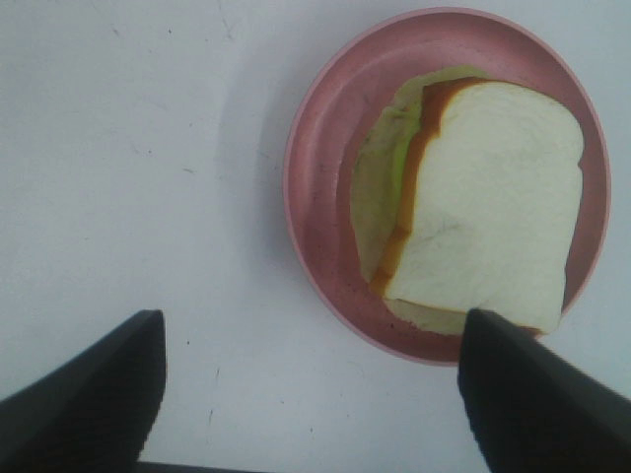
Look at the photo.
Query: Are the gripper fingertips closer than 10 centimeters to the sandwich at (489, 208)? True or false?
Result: False
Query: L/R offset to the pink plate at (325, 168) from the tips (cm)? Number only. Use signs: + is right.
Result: 1.0
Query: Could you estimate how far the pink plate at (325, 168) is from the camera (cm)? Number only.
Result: 29.3
